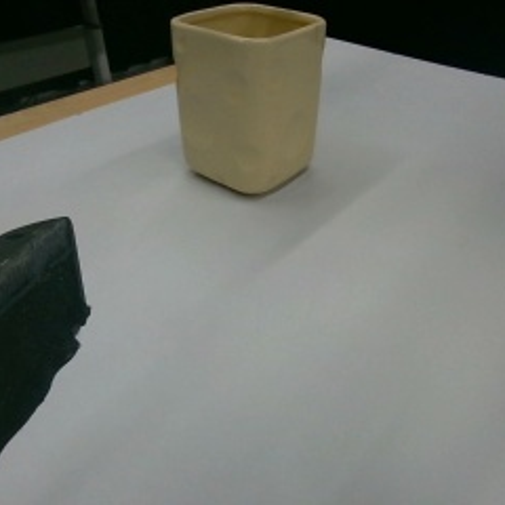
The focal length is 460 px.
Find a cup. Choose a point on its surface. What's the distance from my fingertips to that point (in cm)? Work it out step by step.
Where the fingertips would meet: at (314, 260), depth ≈ 11.2 cm
Cup: at (247, 47), depth ≈ 26.5 cm
Forward = object depth − fingertip depth = 26.5 − 11.2 = 15.3 cm
Right of the fingertips ≈ -2.5 cm
Down from the fingertips ≈ -12.2 cm
Total distance = √(forward² + right² + down²) = √(15.3² + (-2.5)² + (-12.2)²) = 19.7 cm
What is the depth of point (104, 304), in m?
0.25
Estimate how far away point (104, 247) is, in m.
0.29
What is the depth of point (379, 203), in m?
0.34
